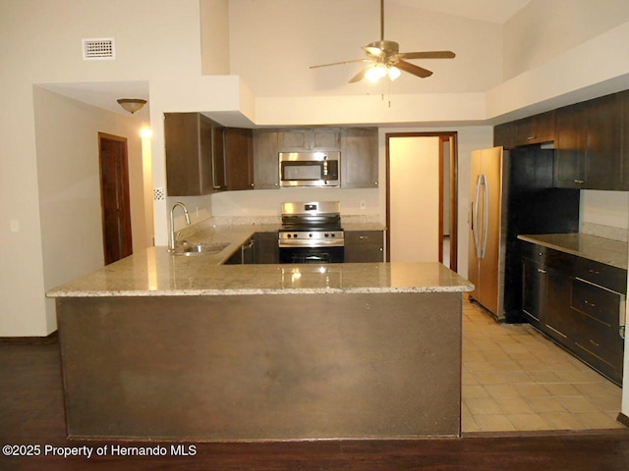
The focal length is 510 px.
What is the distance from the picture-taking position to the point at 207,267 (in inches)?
133

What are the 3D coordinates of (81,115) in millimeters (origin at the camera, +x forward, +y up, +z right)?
(5164, 1225, -2375)

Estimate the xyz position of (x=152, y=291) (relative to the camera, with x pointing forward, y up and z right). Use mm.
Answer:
(2754, -307, -877)

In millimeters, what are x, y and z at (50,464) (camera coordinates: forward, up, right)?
(2709, -1225, -1409)

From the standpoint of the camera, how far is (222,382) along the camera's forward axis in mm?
2838

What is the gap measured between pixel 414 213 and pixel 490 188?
2419mm

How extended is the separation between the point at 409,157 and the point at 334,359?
536 centimetres

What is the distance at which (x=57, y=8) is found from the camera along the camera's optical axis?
407 centimetres

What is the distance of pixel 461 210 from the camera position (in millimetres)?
6367

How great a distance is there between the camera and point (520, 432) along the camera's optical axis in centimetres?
297

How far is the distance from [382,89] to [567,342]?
351cm

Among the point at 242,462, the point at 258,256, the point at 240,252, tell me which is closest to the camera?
the point at 242,462

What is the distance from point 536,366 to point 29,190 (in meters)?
4.47

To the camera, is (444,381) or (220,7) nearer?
(444,381)

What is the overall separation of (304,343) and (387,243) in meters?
3.84

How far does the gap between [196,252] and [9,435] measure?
6.08 feet

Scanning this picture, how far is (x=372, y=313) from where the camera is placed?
277cm

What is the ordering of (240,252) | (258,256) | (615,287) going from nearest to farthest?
(615,287), (240,252), (258,256)

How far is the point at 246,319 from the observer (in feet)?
9.16

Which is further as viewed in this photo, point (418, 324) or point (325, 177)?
point (325, 177)

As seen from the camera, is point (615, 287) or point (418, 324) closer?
point (418, 324)

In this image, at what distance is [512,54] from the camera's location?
19.0 feet

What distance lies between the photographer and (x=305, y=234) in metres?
5.87
